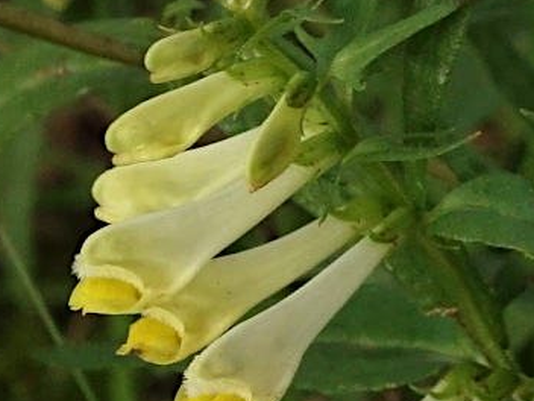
the white flower tube near (170, 245) width (real) = 0.004 m
length estimate for the white flower tube near (170, 245) = 0.014 m
